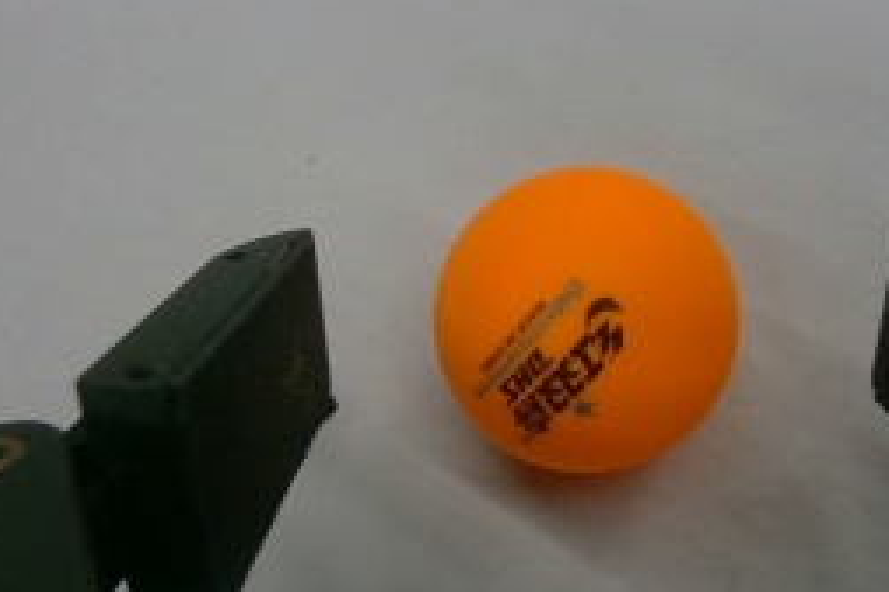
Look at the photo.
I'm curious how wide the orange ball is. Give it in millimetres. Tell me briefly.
Around 37 millimetres across.
